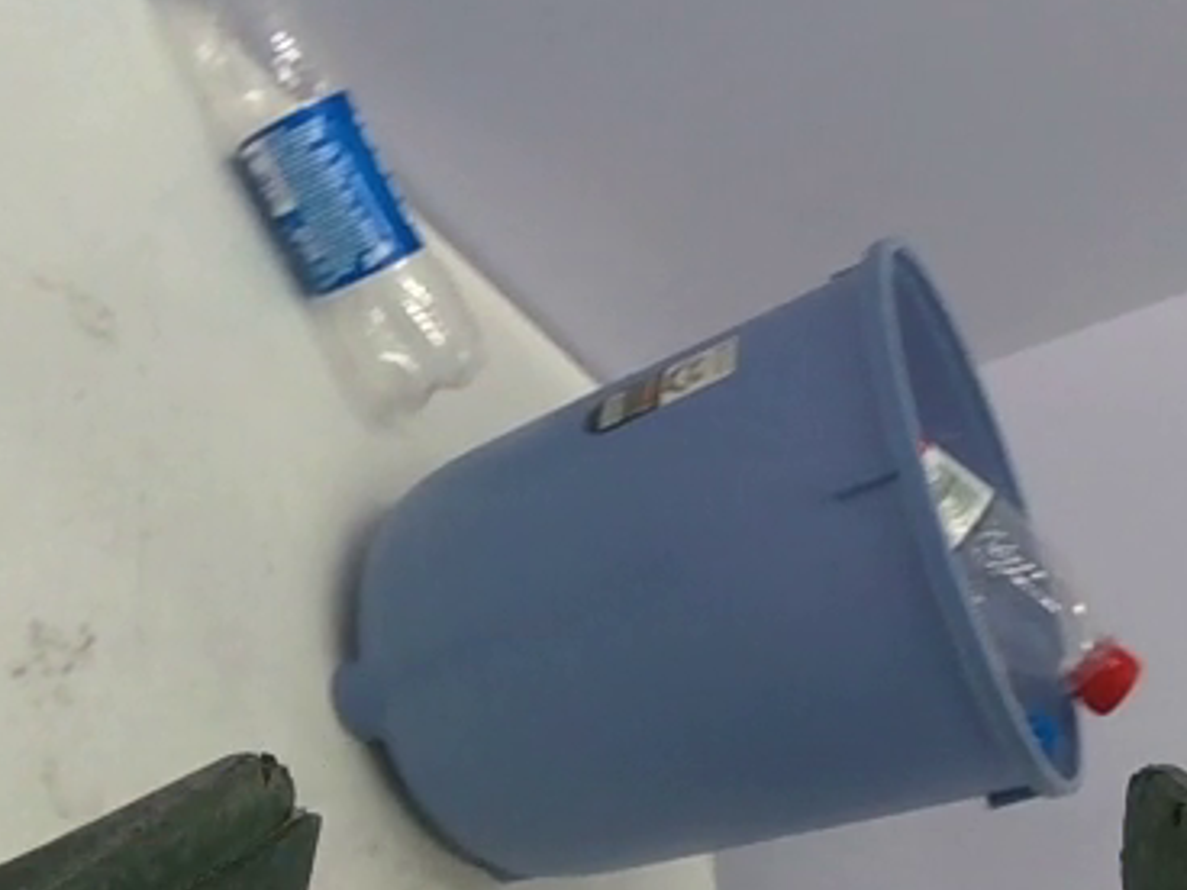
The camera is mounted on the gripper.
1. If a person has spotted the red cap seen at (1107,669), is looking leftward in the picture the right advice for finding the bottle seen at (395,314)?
yes
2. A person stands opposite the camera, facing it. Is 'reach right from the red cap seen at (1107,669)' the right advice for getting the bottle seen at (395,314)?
yes
